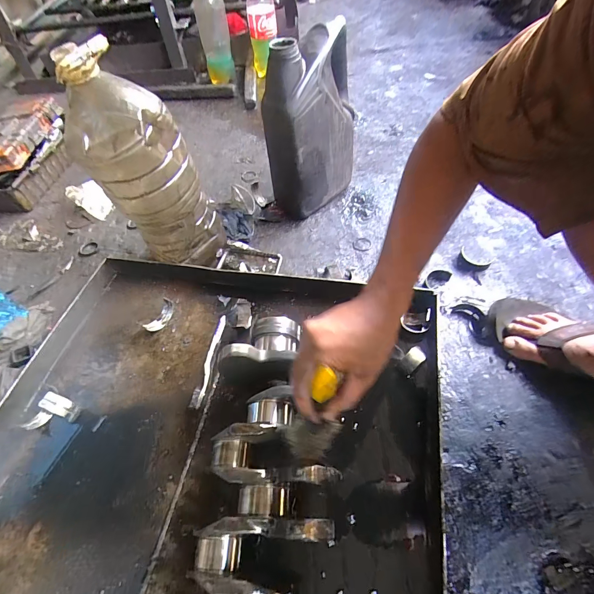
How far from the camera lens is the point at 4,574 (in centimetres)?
43.6

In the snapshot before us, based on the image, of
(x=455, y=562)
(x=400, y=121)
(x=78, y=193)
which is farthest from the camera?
(x=400, y=121)

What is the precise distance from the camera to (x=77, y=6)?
4.546 feet

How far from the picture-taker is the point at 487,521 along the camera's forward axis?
434 millimetres

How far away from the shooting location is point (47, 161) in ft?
3.190

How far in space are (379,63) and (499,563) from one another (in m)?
1.508

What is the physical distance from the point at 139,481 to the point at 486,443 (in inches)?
20.69

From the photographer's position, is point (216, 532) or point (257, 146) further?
point (257, 146)

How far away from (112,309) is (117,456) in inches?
11.83

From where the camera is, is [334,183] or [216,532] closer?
[216,532]

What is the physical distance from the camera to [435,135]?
0.341m

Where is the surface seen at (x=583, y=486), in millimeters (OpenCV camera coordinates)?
(395, 261, 448)

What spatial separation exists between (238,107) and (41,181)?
0.694m

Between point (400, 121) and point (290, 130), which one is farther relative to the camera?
point (400, 121)

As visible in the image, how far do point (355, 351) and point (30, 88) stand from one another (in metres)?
1.964

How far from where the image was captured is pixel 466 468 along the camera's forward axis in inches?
18.57

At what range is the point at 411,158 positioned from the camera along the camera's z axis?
0.365 metres

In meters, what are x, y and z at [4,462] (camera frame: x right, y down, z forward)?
(-0.471, 0.267, 0.526)

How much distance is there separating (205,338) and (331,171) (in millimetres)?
483

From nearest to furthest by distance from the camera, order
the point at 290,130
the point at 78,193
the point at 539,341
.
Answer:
the point at 539,341 < the point at 290,130 < the point at 78,193

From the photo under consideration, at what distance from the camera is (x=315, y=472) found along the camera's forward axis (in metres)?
0.366

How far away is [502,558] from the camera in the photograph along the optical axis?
41.2cm

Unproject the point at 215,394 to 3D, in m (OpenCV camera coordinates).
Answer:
(-0.137, 0.164, 0.551)
